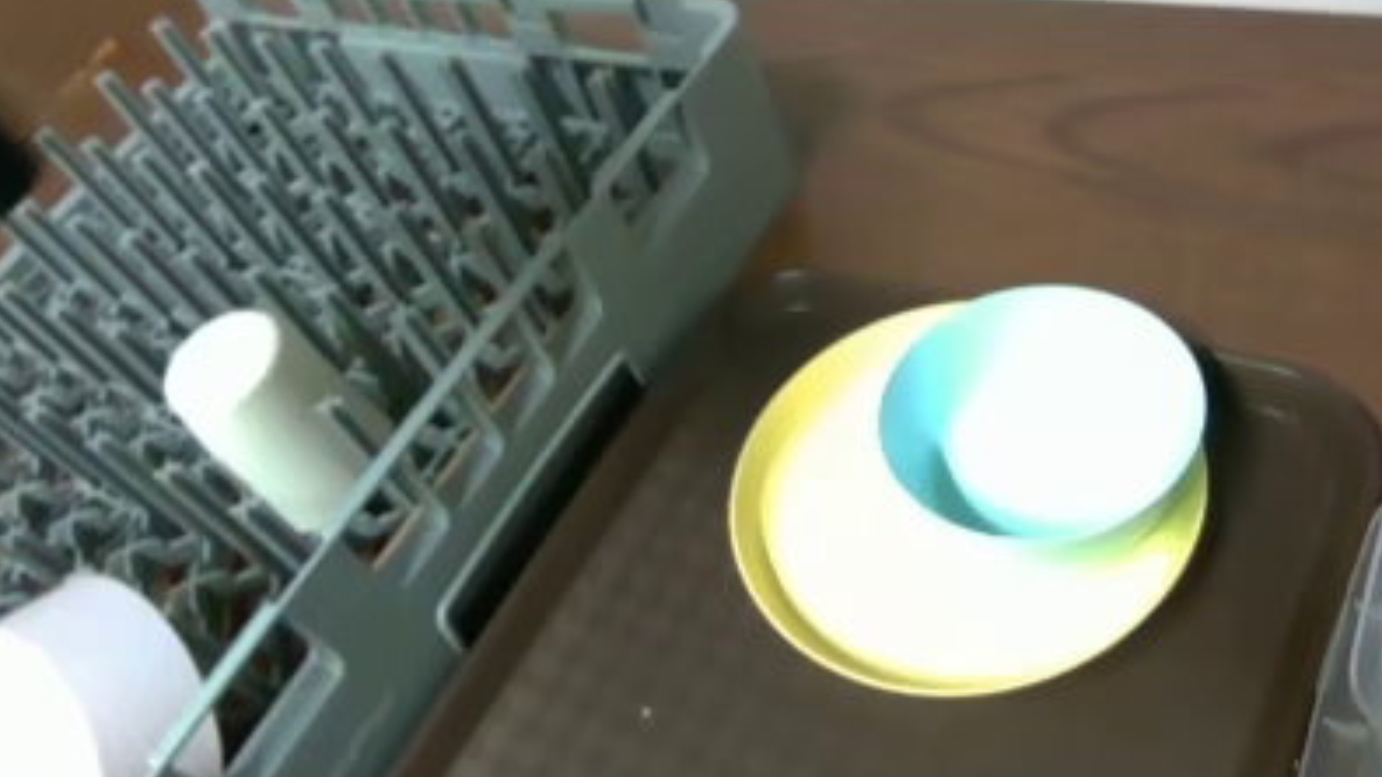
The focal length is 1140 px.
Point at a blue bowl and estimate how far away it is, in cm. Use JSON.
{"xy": [1044, 390], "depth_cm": 47.0}
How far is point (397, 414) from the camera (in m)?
0.571
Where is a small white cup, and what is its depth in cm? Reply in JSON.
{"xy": [75, 680], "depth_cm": 39.7}
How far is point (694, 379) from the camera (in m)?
0.540
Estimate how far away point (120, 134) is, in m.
0.793
